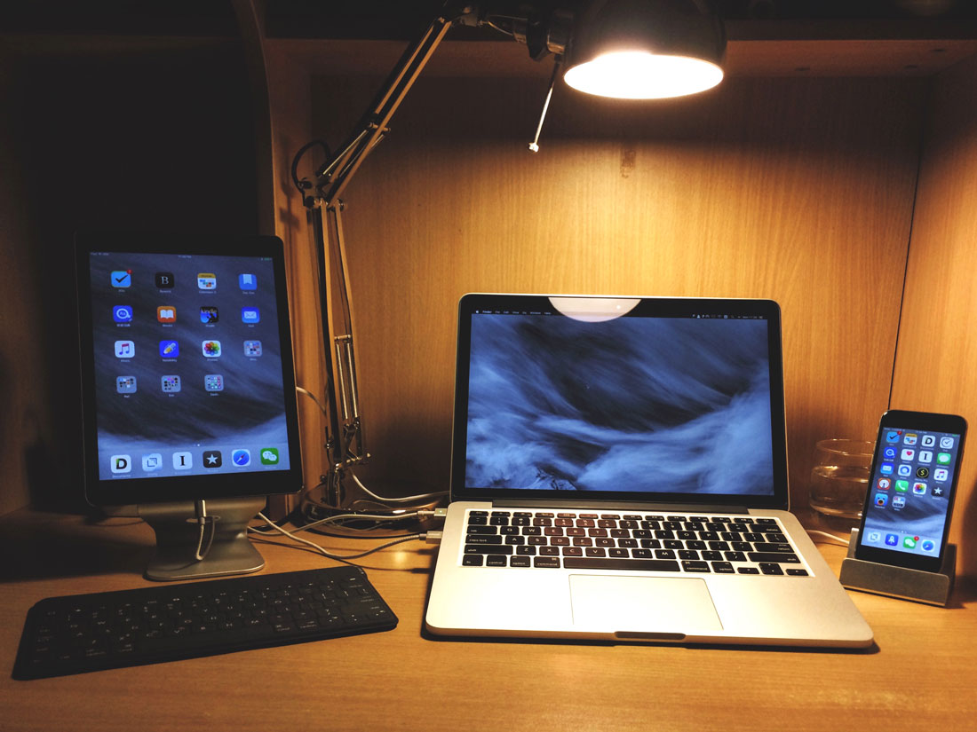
Q1. Depth of the laptop keyboard at (628, 543) from the viewer? I need it in cm.
A1. 66.2

Q2. Say how far the laptop keyboard at (628, 543) is from the smartphone at (911, 489). I need it in cm.
A2. 20.8

Q3. what depth is the smartphone at (911, 489) at
I need it in cm.
A3. 64.1

Q4. At what distance from the camera does the black wireless keyboard at (197, 618) appear? I need it in cm.
A4. 57.2

